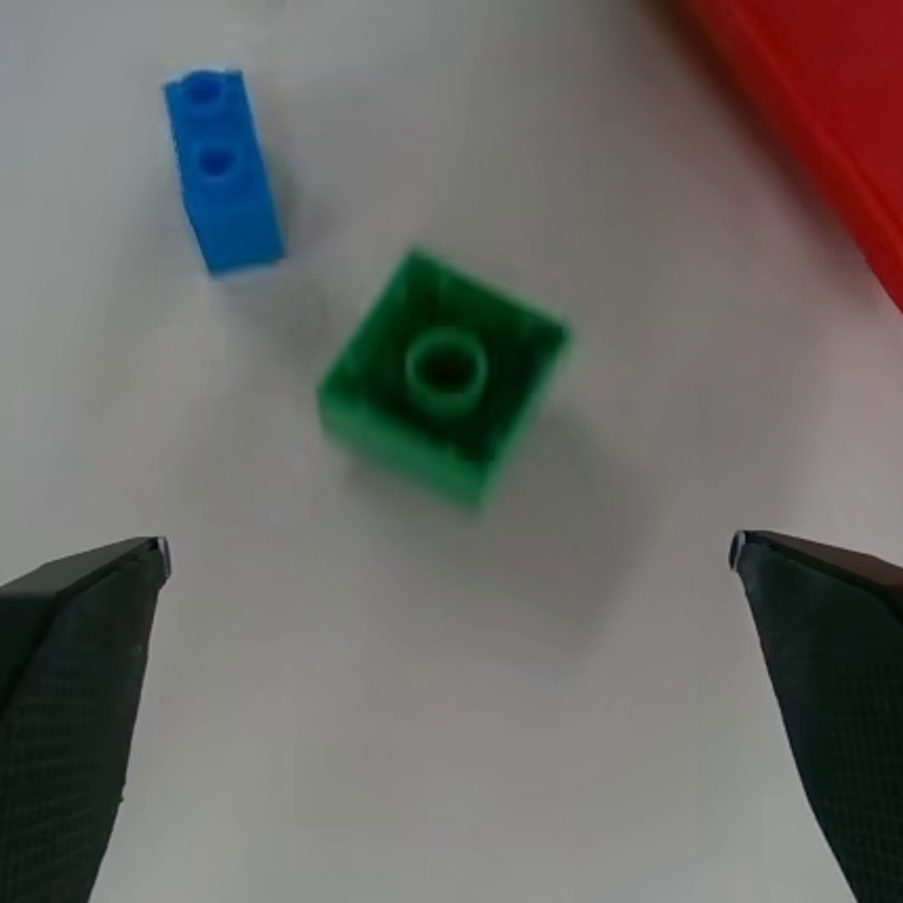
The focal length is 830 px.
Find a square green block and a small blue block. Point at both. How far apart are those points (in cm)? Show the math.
Square green block: at (434, 388), depth: about 14.1 cm
Small blue block: at (224, 177), depth: about 14.5 cm
Difference in the image plane: about 5.3 cm
Depth difference = 14.5 - 14.1 = 0.4 cm
Distance = sqrt(difference in the image plane^2 + depth difference^2) = sqrt(5.3^2 + 0.4^2) = 5.3 cm
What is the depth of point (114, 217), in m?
0.170
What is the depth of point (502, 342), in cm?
14.2
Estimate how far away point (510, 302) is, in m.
0.140
